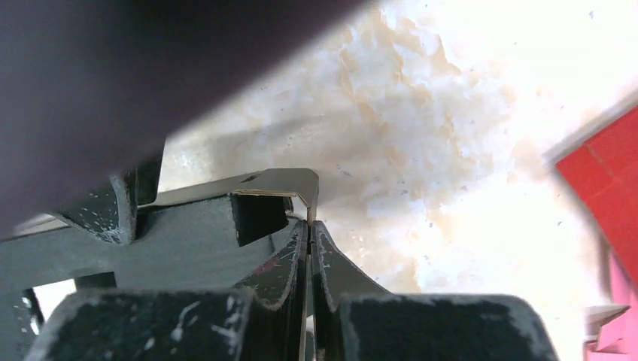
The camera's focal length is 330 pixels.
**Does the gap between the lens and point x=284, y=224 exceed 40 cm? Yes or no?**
no

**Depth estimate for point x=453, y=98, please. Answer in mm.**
204 mm

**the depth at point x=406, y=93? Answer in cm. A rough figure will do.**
20 cm

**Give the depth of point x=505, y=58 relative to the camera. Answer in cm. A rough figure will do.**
20 cm

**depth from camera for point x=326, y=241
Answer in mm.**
115 mm

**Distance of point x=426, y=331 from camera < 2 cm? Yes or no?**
no

